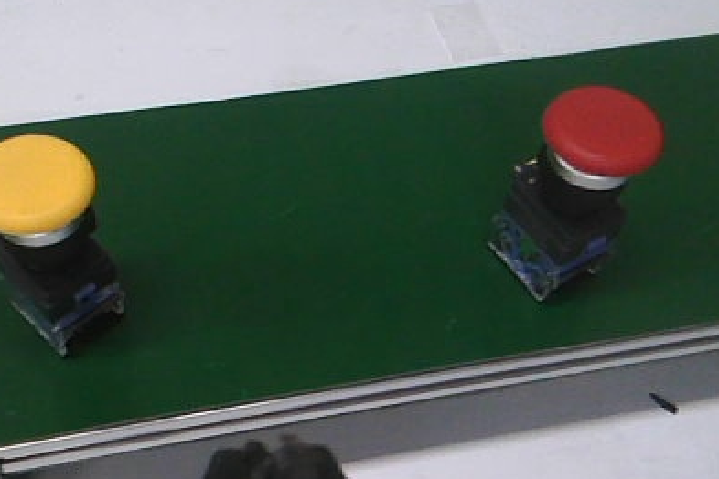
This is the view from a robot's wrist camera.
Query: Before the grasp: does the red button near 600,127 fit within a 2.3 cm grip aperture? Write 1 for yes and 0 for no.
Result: 0
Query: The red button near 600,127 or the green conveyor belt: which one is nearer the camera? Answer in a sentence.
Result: The red button is closer to the camera.
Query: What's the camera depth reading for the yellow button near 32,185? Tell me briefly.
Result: About 26.6 cm from the camera.
